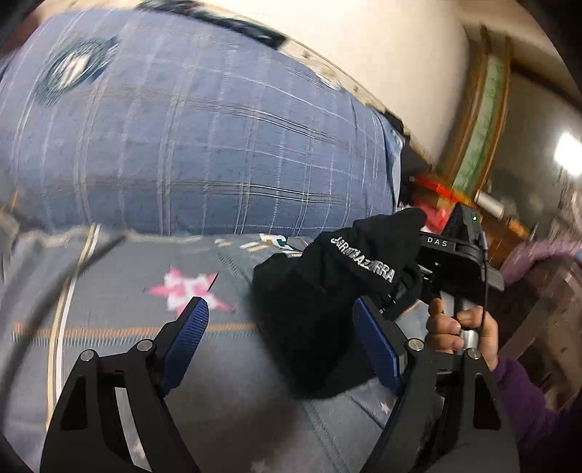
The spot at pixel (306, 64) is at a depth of 632 mm.
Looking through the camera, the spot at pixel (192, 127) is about 333 mm away.
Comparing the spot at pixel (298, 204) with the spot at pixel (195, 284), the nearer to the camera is the spot at pixel (195, 284).
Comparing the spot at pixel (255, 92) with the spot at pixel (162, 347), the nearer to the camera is the spot at pixel (162, 347).
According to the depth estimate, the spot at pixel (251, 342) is 221 mm from the camera.
